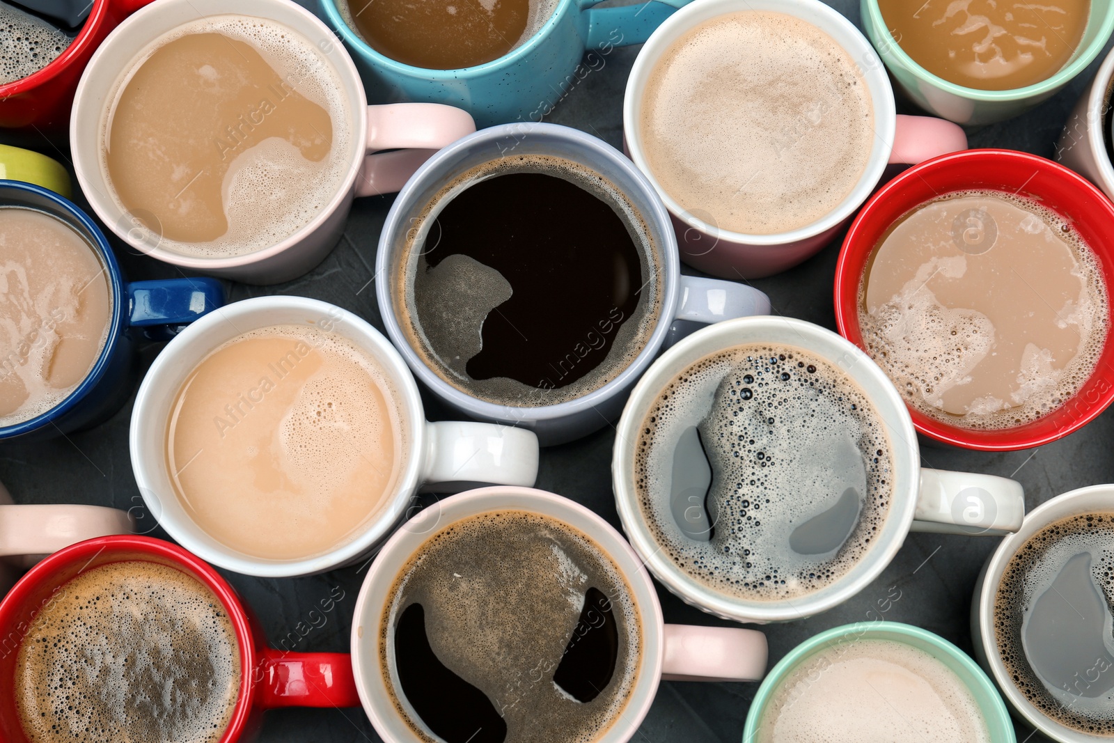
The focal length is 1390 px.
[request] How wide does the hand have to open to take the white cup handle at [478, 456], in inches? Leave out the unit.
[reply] 0.7
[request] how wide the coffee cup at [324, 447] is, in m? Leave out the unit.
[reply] 0.081
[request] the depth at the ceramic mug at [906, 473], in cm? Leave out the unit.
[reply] 39.5
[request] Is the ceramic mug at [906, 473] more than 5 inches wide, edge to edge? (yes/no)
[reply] No
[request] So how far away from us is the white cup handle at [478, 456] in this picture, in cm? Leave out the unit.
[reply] 39.2
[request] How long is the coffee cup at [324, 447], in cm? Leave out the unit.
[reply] 11.9
